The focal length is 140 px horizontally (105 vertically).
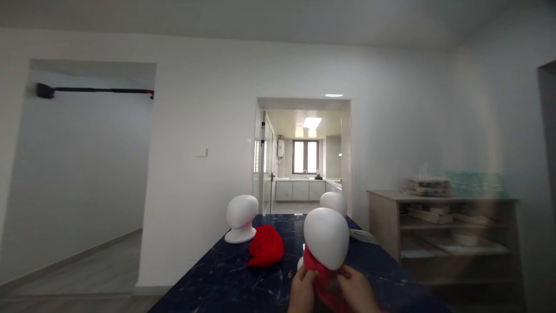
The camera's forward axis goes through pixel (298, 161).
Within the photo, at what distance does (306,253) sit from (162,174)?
134.3 centimetres

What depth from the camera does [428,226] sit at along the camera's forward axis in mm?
1003

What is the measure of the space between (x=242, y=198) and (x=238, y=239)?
27.1 cm

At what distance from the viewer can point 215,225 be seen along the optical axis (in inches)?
41.41

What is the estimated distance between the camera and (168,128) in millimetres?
1121

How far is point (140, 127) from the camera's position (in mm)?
1160

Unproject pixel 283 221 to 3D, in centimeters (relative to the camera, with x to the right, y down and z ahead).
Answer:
(-11.2, 58.5, 99.8)

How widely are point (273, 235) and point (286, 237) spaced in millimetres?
81

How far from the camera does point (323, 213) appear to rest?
20.30 inches

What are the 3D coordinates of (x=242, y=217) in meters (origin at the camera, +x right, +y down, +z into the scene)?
(-0.294, 0.393, 0.716)

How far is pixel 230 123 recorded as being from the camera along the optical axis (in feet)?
3.756

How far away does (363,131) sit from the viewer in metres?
1.697

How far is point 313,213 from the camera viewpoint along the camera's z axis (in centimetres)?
53.5

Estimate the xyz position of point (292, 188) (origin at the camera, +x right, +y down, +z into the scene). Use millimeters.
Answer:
(-187, 1126, 4236)

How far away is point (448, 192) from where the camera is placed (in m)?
0.997
